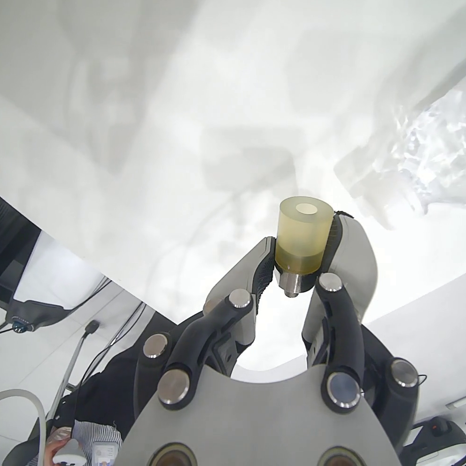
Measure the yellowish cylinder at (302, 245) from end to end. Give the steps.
Real size ≈ 3.7 cm
Edges: (299, 273), (308, 196)
Size in pixels = sqrt((308 - 299)^2 + (273 - 196)^2) = 78 px
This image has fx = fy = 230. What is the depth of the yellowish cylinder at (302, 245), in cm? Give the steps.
Distance from the camera = focal length * real size / size in pixels = 230 * 3.7 / 78 = 10.9 cm
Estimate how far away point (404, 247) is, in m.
0.194
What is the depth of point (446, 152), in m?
0.113
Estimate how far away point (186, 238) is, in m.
0.186
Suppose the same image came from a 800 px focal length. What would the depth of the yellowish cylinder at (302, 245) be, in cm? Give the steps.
Distance from the camera = focal length * real size / size in pixels = 800 * 3.7 / 78 = 37.9 cm
